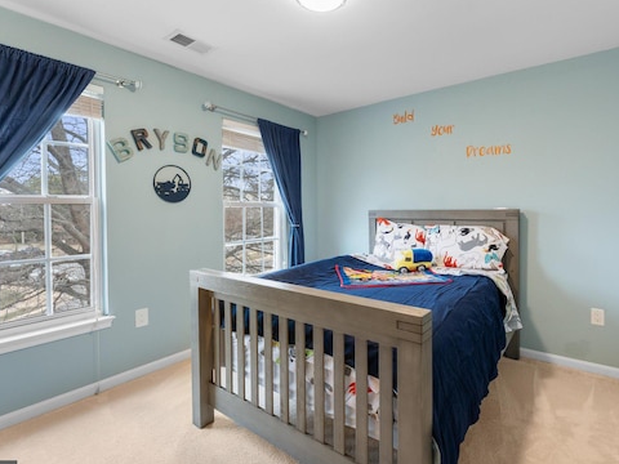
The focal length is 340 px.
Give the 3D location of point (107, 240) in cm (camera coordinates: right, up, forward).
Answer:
(-129, -5, 237)

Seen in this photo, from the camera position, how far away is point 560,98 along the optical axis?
2307 mm

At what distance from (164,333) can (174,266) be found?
49 centimetres

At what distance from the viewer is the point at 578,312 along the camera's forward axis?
2.32 metres

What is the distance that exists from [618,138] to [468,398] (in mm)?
2081

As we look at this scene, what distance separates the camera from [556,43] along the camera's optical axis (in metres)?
2.04

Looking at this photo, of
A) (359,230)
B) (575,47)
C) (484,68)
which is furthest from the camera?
(359,230)

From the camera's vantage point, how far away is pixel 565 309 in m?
2.37

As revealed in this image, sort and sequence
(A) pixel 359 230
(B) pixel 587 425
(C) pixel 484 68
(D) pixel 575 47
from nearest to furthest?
(B) pixel 587 425 → (D) pixel 575 47 → (C) pixel 484 68 → (A) pixel 359 230

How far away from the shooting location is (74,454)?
1.80 m

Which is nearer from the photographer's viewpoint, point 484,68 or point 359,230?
point 484,68

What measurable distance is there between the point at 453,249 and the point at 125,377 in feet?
8.12

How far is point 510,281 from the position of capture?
252cm

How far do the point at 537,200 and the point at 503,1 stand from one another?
4.77 feet

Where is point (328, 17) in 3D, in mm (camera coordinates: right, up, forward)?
(115, 1218, 1874)

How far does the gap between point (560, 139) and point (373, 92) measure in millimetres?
1571

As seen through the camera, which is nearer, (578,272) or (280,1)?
(280,1)

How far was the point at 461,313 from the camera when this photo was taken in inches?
62.2

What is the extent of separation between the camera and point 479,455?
160 cm

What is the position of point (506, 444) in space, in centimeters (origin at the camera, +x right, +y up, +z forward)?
(98, -104, 166)

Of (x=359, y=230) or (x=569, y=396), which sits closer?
(x=569, y=396)

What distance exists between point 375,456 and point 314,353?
1.46ft

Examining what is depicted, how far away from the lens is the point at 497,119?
260cm
